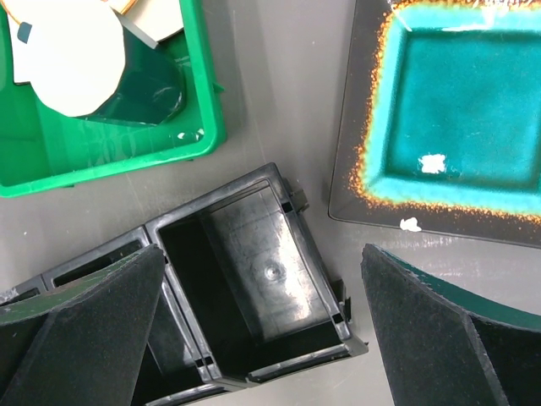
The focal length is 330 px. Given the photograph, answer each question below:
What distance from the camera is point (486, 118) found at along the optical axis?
0.268m

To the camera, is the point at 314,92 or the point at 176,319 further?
the point at 314,92

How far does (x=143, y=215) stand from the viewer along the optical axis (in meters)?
0.361

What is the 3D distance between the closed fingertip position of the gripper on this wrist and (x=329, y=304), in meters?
0.117

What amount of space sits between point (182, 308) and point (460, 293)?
22.7 centimetres

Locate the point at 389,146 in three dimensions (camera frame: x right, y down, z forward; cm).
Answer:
(10.3, -5.1, 28.5)

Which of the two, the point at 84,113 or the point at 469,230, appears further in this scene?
the point at 469,230

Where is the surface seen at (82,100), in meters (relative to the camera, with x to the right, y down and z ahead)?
(-0.133, -0.075, 0.232)

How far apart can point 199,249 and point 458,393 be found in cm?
26.8

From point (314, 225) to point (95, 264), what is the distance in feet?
0.680

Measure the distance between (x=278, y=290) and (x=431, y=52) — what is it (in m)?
0.253

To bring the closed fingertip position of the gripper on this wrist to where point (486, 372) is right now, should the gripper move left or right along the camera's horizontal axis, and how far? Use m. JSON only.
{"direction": "right", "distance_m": 0.047}

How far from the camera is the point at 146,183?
0.356 m

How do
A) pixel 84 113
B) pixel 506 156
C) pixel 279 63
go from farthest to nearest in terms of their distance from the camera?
pixel 279 63 → pixel 506 156 → pixel 84 113

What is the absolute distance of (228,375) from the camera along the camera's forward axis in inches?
10.74

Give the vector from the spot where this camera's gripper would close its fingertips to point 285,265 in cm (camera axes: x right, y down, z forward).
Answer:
(1.8, 3.8, 17.8)

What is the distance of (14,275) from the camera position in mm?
410

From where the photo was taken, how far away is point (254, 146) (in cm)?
32.6

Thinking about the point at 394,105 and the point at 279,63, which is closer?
the point at 394,105

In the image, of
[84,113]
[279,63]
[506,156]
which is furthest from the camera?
[279,63]

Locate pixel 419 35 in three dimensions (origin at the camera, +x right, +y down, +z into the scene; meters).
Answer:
(0.124, -0.141, 0.271)

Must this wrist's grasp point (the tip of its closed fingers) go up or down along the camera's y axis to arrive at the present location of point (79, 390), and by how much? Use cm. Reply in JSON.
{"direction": "down", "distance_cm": 2.6}

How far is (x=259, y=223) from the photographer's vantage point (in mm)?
329

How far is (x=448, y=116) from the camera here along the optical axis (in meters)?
0.274

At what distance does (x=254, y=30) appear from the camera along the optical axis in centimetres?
31.6

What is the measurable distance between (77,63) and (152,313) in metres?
0.194

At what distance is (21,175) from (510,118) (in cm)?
46.5
